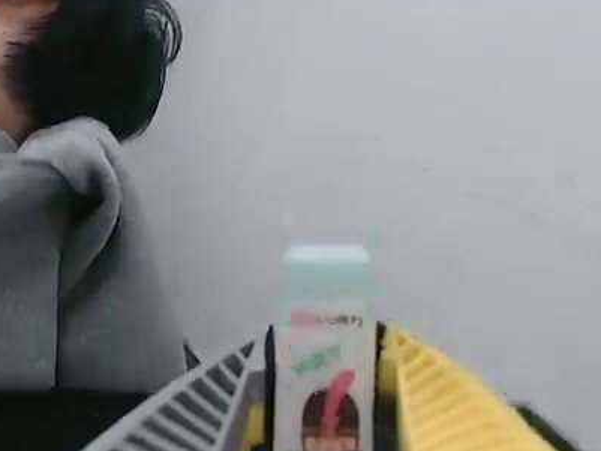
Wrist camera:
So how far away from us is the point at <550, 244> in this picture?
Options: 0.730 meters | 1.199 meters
0.730 meters
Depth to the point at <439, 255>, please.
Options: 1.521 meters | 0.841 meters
0.841 meters
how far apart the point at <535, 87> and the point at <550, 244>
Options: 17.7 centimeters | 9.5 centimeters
17.7 centimeters
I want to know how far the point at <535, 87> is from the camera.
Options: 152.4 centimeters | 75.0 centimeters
75.0 centimeters
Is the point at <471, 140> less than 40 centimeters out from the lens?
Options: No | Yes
No
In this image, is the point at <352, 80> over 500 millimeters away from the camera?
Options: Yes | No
Yes
